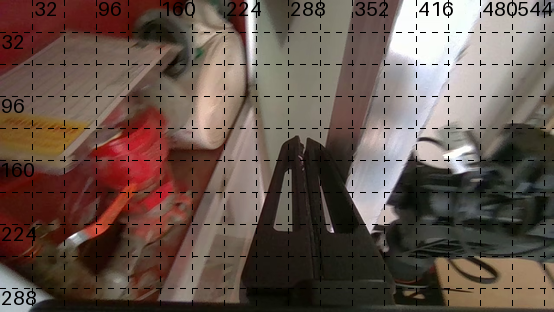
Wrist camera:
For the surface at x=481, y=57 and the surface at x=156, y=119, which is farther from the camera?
surface at x=481, y=57
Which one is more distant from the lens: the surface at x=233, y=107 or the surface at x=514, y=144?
surface at x=233, y=107
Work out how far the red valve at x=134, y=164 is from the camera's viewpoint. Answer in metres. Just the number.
0.348
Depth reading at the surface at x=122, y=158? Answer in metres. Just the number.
0.332
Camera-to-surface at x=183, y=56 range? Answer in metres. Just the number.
0.471
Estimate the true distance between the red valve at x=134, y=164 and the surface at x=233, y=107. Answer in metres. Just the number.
0.367
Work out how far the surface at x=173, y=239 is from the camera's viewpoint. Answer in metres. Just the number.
0.464
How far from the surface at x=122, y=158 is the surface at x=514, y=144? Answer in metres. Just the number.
0.437
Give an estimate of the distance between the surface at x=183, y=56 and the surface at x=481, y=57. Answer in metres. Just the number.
0.726
